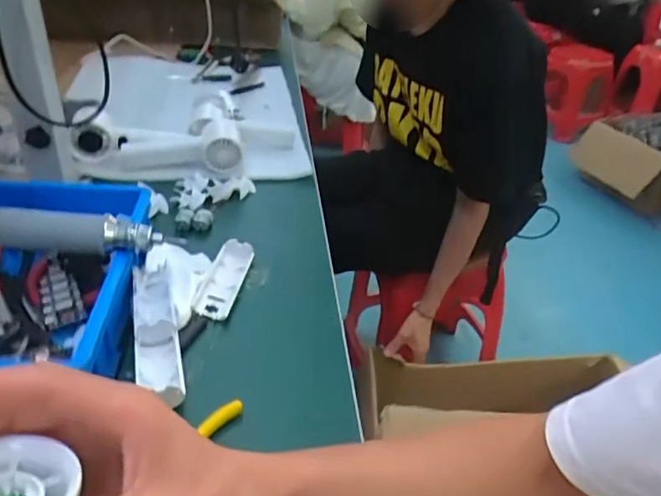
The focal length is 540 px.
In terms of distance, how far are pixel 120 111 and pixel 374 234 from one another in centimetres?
65.3

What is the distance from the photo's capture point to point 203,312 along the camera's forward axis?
0.49 meters

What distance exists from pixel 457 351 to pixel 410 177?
0.76 meters

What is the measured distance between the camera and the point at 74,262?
483 millimetres

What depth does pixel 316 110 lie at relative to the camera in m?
2.23

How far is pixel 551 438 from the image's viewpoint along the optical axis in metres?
0.34

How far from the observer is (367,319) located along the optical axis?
1444mm

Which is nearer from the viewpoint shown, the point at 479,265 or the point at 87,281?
the point at 87,281

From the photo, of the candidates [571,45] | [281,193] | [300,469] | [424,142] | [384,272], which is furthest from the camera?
[571,45]

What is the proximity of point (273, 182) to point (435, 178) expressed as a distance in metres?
0.39

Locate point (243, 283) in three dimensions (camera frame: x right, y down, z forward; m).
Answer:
(-0.088, 0.036, 0.542)

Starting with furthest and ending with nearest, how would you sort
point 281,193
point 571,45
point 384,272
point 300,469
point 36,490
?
point 571,45, point 384,272, point 281,193, point 300,469, point 36,490

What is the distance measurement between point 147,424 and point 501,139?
0.91 m

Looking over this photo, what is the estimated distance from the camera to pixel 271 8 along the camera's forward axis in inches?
51.74

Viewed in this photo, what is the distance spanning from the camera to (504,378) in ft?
3.58

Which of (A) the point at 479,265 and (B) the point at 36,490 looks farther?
(A) the point at 479,265

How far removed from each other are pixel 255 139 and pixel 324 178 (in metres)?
0.29

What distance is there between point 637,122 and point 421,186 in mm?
1543

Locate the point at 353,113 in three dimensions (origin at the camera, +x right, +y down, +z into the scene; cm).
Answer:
(9.3, -55.4, 221.1)

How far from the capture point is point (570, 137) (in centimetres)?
248.8

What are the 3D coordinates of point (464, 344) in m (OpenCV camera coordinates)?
(0.397, 0.287, 1.590)

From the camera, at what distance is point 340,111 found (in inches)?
86.84

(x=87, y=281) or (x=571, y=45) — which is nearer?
(x=87, y=281)
